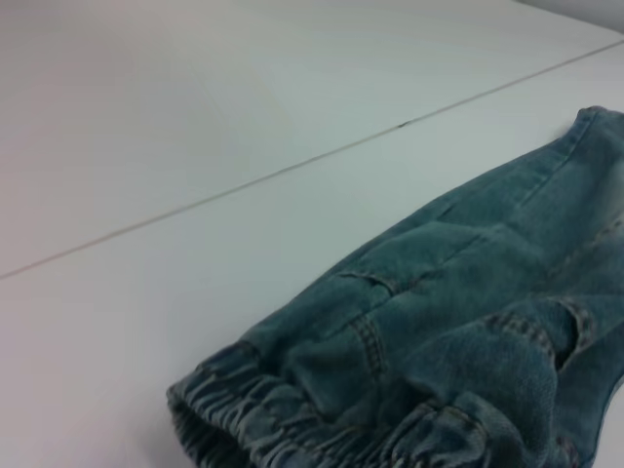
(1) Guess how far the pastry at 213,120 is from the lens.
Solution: Pastry not visible
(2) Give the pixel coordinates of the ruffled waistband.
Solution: 264,420
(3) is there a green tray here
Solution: No
